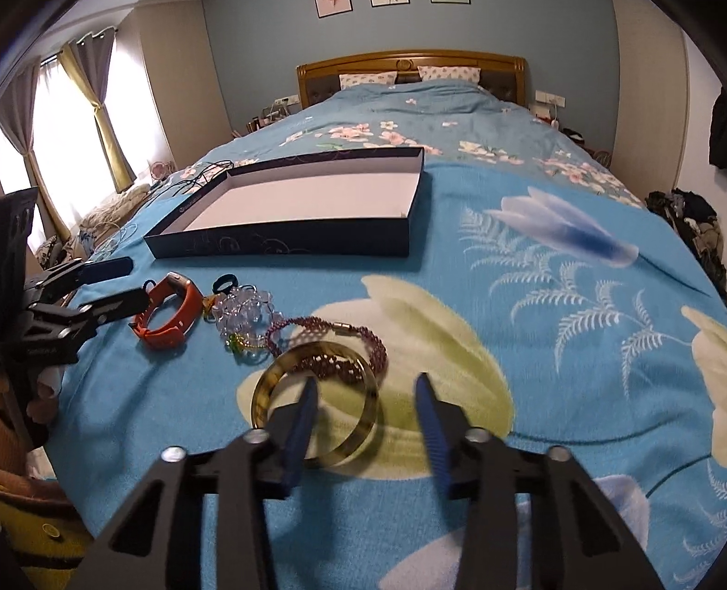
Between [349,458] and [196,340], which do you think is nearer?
[349,458]

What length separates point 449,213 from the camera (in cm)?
24.2

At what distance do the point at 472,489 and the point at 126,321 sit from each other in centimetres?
29.1

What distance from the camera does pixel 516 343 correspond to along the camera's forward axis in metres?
0.135

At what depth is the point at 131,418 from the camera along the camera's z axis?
0.415 feet

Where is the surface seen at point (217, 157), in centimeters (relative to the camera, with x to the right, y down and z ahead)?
(-65.8, -63.5, 105.9)

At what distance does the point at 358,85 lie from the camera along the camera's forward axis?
64.65 inches

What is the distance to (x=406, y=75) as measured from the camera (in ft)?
5.276

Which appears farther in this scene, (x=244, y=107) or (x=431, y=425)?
(x=244, y=107)

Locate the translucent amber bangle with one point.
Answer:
(317,405)

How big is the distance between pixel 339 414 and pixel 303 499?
0.044 m

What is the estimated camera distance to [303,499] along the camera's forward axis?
94 millimetres

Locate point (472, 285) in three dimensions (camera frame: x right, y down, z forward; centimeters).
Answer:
(7.0, -0.7, 17.3)

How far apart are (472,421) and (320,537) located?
0.082 meters

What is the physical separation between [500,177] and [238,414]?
0.340 meters

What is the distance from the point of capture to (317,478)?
0.101 m

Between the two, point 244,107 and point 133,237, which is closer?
point 133,237

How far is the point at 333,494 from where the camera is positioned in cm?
9.5
